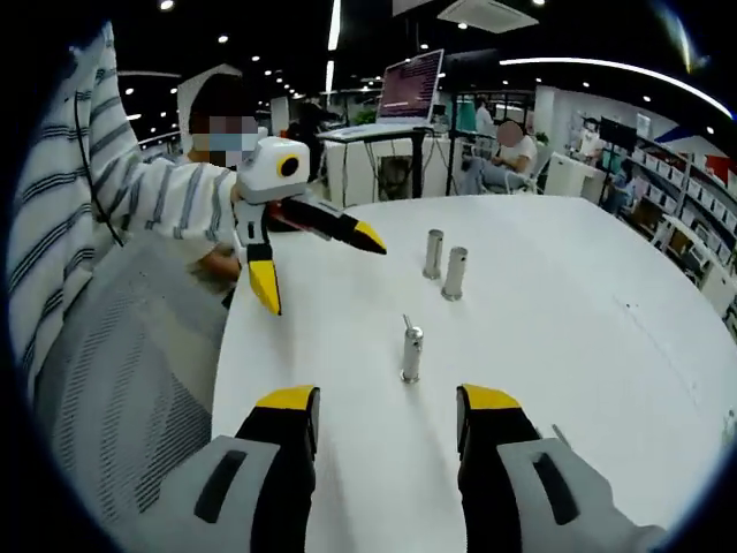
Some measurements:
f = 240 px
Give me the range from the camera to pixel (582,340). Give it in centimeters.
21.8

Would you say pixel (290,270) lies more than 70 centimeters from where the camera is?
No

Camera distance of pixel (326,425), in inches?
6.8

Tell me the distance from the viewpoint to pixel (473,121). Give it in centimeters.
140.6

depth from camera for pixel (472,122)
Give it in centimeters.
141.3

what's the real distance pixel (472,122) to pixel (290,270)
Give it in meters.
1.747

